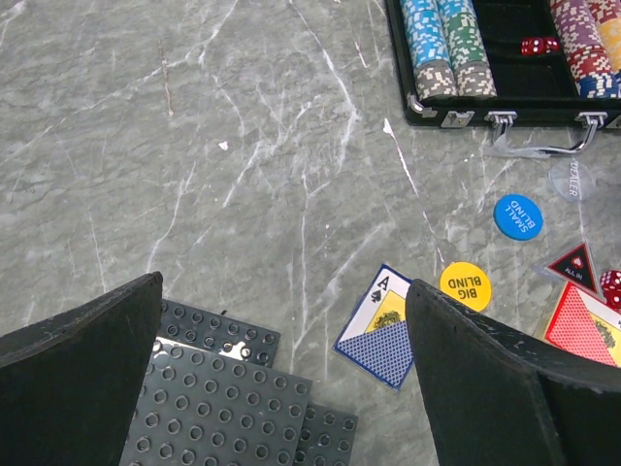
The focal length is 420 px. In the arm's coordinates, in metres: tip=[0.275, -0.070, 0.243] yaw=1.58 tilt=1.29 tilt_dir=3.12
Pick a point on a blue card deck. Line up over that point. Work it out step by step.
Blue card deck: pixel (386, 325)
Spot straight below the gripper: (268, 359)
Offset right in the picture: about 0.099 m
Offset up in the picture: about 0.028 m
Picture right, in the arm's axes = (cos(yaw), sin(yaw)) = (cos(1.58), sin(1.58)) = (-0.009, 1.000)
Picture up, in the arm's axes = (-sin(yaw), cos(yaw)) = (-1.000, -0.009)
Move = offset right * picture right + offset up * picture up = 0.099 * (-0.009, 1.000) + 0.028 * (-1.000, -0.009) = (-0.029, 0.099) m
Target = tip + move = (0.275, -0.070) + (-0.029, 0.099) = (0.246, 0.029) m
Distance to move = sqrt((-0.029)^2 + 0.099^2) = 0.103 m
Lined up already (within 0.02 m)? 0.103 >= 0.02, so no
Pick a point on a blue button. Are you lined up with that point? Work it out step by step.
Blue button: pixel (517, 216)
Spot straight below the gripper: (268, 359)
Offset right in the picture: about 0.249 m
Offset up in the picture: about 0.146 m
Picture right, in the arm's axes = (cos(yaw), sin(yaw)) = (cos(1.58), sin(1.58)) = (-0.009, 1.000)
Picture up, in the arm's axes = (-sin(yaw), cos(yaw)) = (-1.000, -0.009)
Move = offset right * picture right + offset up * picture up = 0.249 * (-0.009, 1.000) + 0.146 * (-1.000, -0.009) = (-0.148, 0.248) m
Target = tip + move = (0.275, -0.070) + (-0.148, 0.248) = (0.127, 0.178) m
Distance to move = sqrt((-0.148)^2 + 0.248^2) = 0.289 m
Lined up (within 0.02 m)? 0.289 >= 0.02, so no
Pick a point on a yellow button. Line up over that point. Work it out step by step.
Yellow button: pixel (465, 285)
Spot straight below the gripper: (268, 359)
Offset right in the picture: about 0.183 m
Offset up in the picture: about 0.070 m
Picture right, in the arm's axes = (cos(yaw), sin(yaw)) = (cos(1.58), sin(1.58)) = (-0.009, 1.000)
Picture up, in the arm's axes = (-sin(yaw), cos(yaw)) = (-1.000, -0.009)
Move = offset right * picture right + offset up * picture up = 0.183 * (-0.009, 1.000) + 0.070 * (-1.000, -0.009) = (-0.072, 0.182) m
Target = tip + move = (0.275, -0.070) + (-0.072, 0.182) = (0.203, 0.112) m
Distance to move = sqrt((-0.072)^2 + 0.182^2) = 0.196 m
Lined up already (within 0.02 m)? 0.196 >= 0.02, so no
